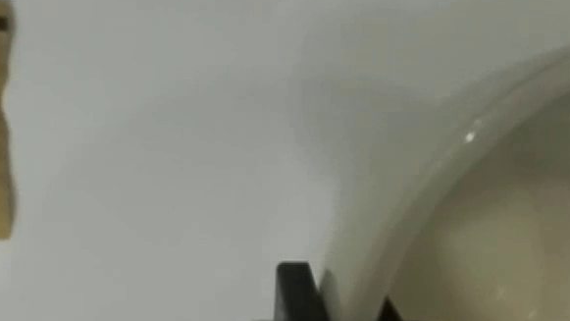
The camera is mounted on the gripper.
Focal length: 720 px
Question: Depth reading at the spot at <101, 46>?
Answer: 18.5 centimetres

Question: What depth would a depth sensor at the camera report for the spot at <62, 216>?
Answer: 19.1 centimetres

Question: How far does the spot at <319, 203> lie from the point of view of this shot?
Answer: 21.4 centimetres

